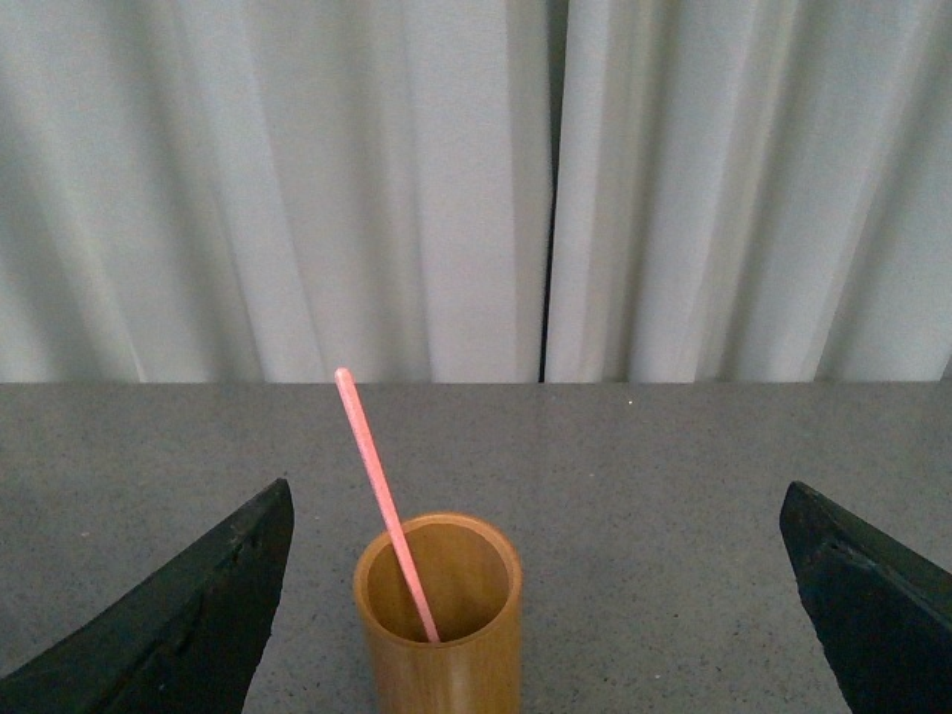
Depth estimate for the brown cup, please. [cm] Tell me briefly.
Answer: 33 cm from the camera.
